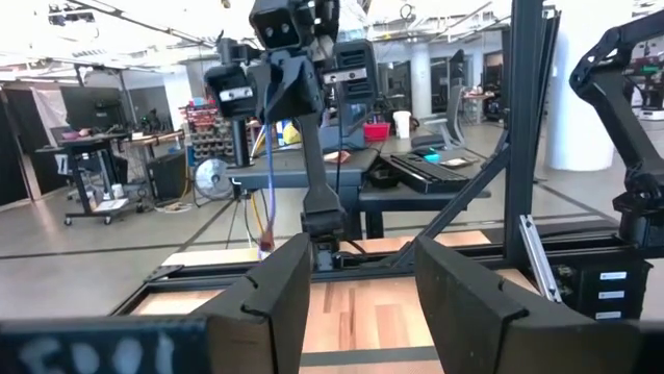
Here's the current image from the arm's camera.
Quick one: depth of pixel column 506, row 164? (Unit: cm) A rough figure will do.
58 cm.

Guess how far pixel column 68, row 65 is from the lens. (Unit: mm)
4579 mm.

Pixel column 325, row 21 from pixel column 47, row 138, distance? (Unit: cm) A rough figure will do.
561 cm.

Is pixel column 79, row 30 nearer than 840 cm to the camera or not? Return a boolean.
True

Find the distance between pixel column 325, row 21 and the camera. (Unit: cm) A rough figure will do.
39 cm.

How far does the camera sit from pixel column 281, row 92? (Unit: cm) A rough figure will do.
32 cm.

